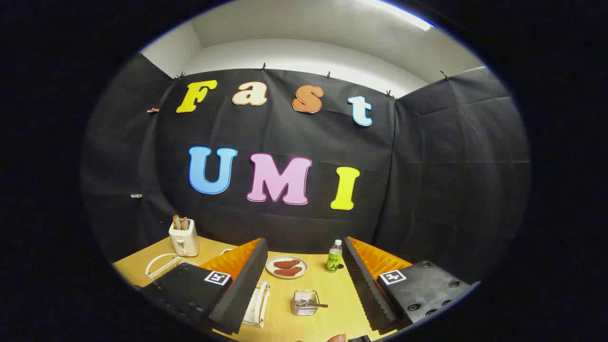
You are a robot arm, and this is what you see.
From this vantage point, how far off is the small green-labelled bottle at (334,256) in metres?

0.585

From this vantage point, how far off is the pale plate at (301,268) in metres?

0.599

From this vantage point, how far off is the white toaster at (184,237) in metres?

0.472

From this vantage point, how far off is pixel (266,86) in metres?

0.834

From this vantage point, how far off is pixel (258,235) in metres?

0.838

From this vantage point, how far off is pixel (219,210) in metres?

0.798

